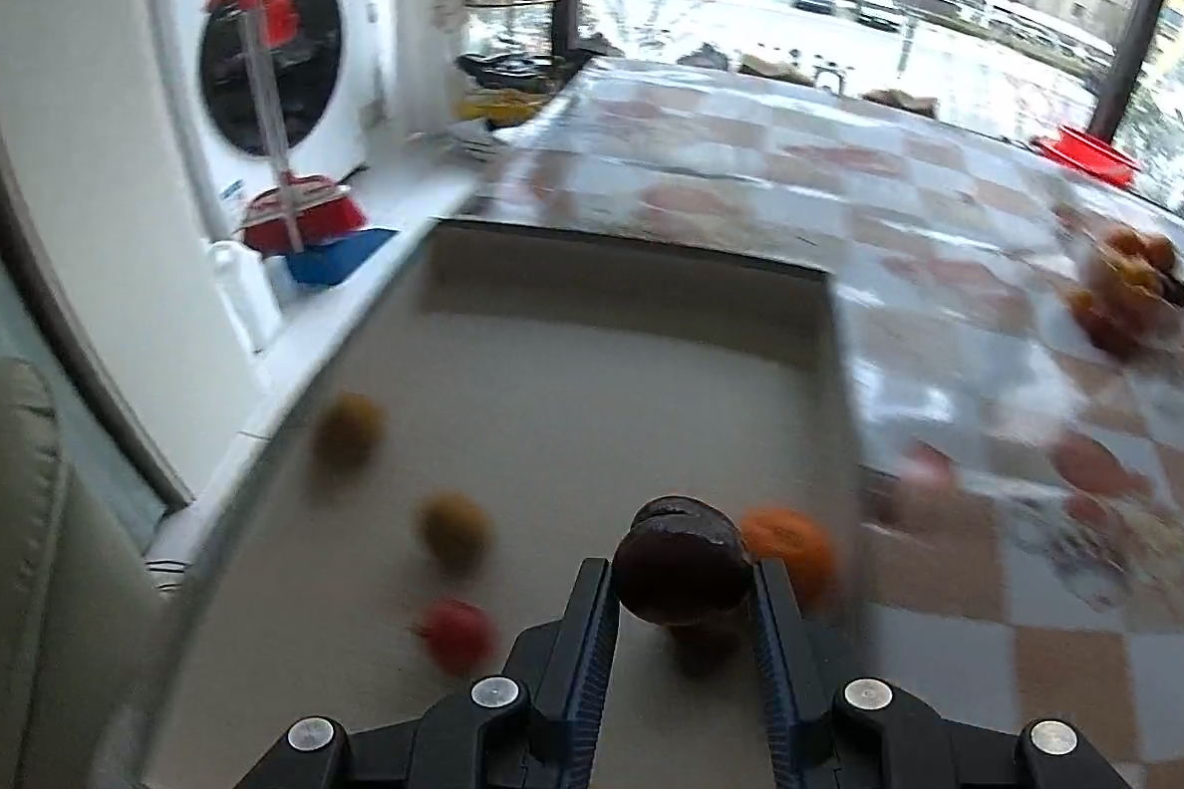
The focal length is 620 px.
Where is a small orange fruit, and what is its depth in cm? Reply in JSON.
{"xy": [774, 531], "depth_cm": 19.0}
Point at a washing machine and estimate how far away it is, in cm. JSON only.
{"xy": [326, 14], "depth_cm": 106.5}
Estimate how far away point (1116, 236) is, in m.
0.375
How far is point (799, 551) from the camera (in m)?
0.186
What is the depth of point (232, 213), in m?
1.009
